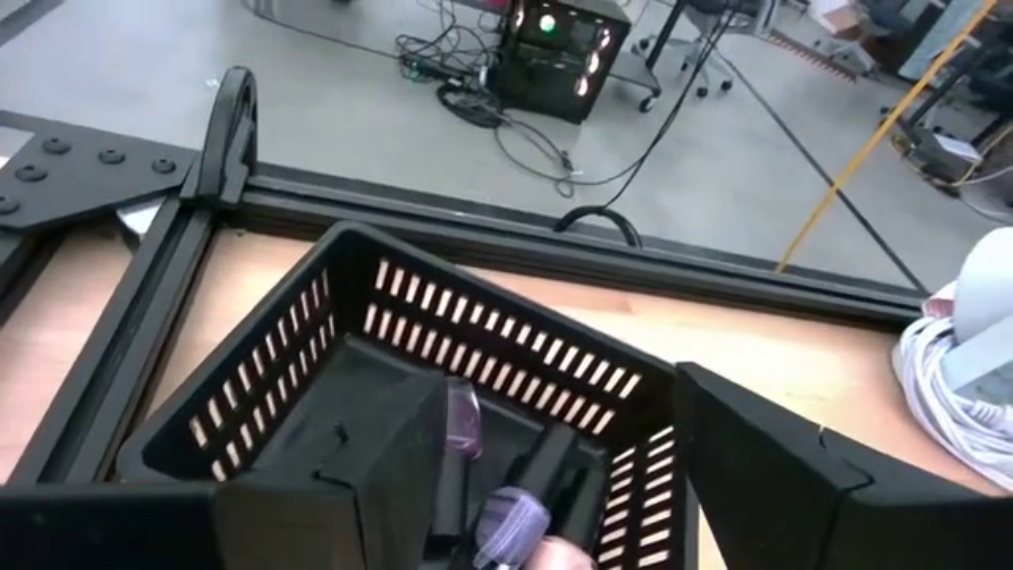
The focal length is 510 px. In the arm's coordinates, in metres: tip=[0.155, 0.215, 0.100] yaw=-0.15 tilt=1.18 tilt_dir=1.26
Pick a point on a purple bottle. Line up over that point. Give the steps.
Purple bottle: at (510, 520)
Spot straight below the gripper: (443, 537)
Gap right in the picture ≈ 0.020 m
Gap up in the picture ≈ 0.006 m
Picture right, in the arm's axes = (cos(yaw), sin(yaw)) = (cos(-0.15), sin(-0.15)) = (0.989, -0.149)
Picture up, in the arm's axes = (-sin(yaw), cos(yaw)) = (0.149, 0.989)
Move = gap right × picture right + gap up × picture up = 0.020 × (0.989, -0.149) + 0.006 × (0.149, 0.989) = (0.021, 0.003) m
New position = tip + move = (0.155, 0.215) + (0.021, 0.003) = (0.176, 0.218) m
Distance to move = √(0.021² + 0.003²) = 0.021 m
Lined up before the move (within 0.02 m)? 0.021 ≥ 0.02, so no
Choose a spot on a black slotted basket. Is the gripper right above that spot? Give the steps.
Black slotted basket: at (398, 319)
Spot straight below the gripper: (443, 537)
Gap right in the picture ≈ -0.030 m
Gap up in the picture ≈ 0.084 m
Picture right, in the arm's axes = (cos(yaw), sin(yaw)) = (cos(-0.15), sin(-0.15)) = (0.989, -0.149)
Picture up, in the arm's axes = (-sin(yaw), cos(yaw)) = (0.149, 0.989)
Move = gap right × picture right + gap up × picture up = -0.030 × (0.989, -0.149) + 0.084 × (0.149, 0.989) = (-0.017, 0.088) m
New position = tip + move = (0.155, 0.215) + (-0.017, 0.088) = (0.138, 0.303) m
Distance to move = √((-0.017)² + 0.088²) = 0.090 m
Lined up (within 0.02 m)? 0.090 ≥ 0.02, so no
